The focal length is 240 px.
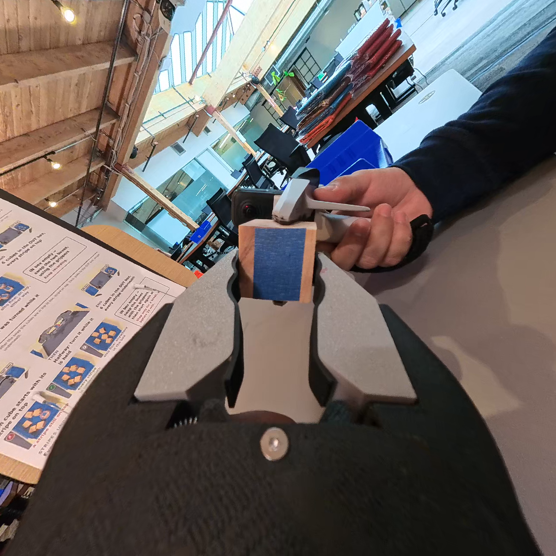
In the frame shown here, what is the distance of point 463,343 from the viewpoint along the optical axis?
0.186 meters

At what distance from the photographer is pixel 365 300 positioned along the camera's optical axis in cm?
9.5

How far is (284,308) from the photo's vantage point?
0.416m

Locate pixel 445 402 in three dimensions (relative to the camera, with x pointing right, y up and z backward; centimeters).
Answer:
(4.2, -3.2, -6.2)

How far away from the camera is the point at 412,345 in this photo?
7.7cm

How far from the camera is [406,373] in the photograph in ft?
0.225

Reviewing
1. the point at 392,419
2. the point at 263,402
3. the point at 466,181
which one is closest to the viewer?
the point at 392,419

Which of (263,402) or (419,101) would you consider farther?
(419,101)

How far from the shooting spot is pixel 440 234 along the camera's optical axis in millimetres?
268

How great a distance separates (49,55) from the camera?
2.874 metres

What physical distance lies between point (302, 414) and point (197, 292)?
214 mm

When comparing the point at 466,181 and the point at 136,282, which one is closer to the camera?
the point at 466,181

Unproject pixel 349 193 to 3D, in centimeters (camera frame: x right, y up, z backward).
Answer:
(6.0, 7.2, -20.3)

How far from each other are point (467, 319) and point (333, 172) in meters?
0.418

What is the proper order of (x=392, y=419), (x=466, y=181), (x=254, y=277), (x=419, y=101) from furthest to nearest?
(x=419, y=101), (x=466, y=181), (x=254, y=277), (x=392, y=419)

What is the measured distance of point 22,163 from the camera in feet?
12.306

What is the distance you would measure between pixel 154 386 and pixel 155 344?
1.5 cm

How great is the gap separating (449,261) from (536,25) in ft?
10.498

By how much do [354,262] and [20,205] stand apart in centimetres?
54.6

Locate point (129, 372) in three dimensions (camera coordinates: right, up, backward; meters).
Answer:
(-0.042, -0.026, -0.068)

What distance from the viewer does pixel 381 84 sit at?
1.435 m

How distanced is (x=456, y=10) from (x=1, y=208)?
659.5cm

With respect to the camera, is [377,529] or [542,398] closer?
[377,529]
